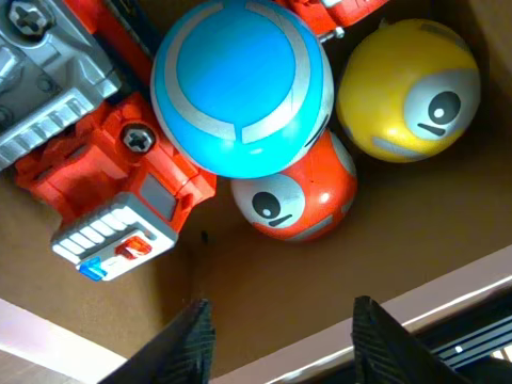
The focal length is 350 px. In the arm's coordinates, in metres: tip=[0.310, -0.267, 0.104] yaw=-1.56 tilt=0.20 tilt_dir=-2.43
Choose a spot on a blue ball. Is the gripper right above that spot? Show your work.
Blue ball: at (243, 89)
Where the gripper would land: (265, 189)
Gap right in the picture ≈ -0.006 m
Gap up in the picture ≈ 0.051 m
Picture right, in the arm's axes = (cos(yaw), sin(yaw)) = (cos(-1.56), sin(-1.56)) = (0.011, -1.000)
Picture up, in the arm's axes = (-sin(yaw), cos(yaw)) = (1.000, 0.011)
Move = gap right × picture right + gap up × picture up = -0.006 × (0.011, -1.000) + 0.051 × (1.000, 0.011) = (0.051, 0.007) m
Target = tip + move = (0.310, -0.267) + (0.051, 0.007) = (0.361, -0.260) m
Length of the move = √(0.051² + 0.007²) = 0.051 m
Lined up (within 0.02 m)? 0.051 ≥ 0.02, so no
